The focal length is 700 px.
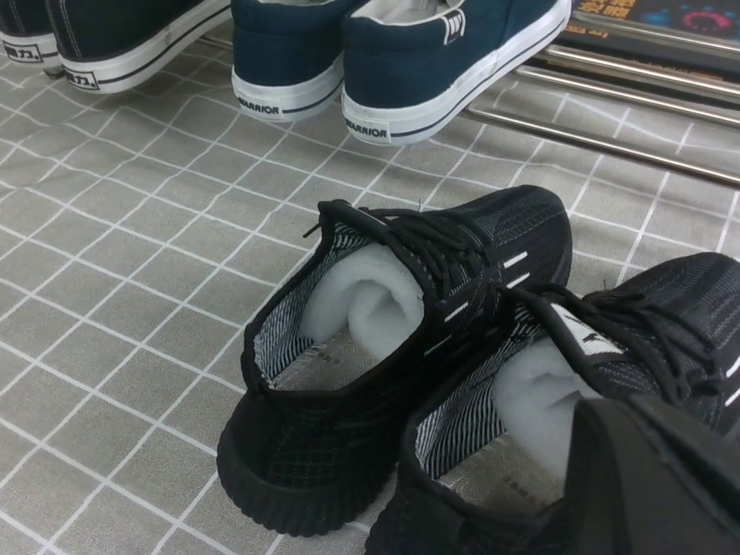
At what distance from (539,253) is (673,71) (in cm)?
27.7

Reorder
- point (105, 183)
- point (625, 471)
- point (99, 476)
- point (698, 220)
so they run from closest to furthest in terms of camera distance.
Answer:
1. point (625, 471)
2. point (99, 476)
3. point (698, 220)
4. point (105, 183)

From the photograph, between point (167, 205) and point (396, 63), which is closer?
point (396, 63)

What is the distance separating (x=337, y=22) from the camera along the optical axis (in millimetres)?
438

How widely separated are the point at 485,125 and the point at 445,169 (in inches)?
2.65

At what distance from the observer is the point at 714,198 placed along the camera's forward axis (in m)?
0.497

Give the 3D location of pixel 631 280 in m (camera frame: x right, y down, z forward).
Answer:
(0.134, 0.002, 0.369)

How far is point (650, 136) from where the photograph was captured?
0.550 meters

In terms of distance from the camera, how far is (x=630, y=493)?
0.304 ft

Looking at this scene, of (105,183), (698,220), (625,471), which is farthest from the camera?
(105,183)

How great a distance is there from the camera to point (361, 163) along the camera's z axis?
608 millimetres

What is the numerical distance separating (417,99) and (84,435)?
28.1 cm

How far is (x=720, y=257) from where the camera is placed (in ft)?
1.242

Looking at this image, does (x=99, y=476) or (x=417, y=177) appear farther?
(x=417, y=177)

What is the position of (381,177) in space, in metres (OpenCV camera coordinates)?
(0.010, -0.084, 0.591)

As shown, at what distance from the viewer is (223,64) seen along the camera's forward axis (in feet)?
2.434

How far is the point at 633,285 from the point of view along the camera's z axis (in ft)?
1.179

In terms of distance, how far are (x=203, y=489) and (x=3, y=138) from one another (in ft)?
1.546

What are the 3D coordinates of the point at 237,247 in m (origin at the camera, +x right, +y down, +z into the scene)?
(-0.102, -0.023, 0.535)

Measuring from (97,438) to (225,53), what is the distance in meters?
0.502

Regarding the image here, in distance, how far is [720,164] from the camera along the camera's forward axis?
1.699 ft

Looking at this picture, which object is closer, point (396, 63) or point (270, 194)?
point (396, 63)
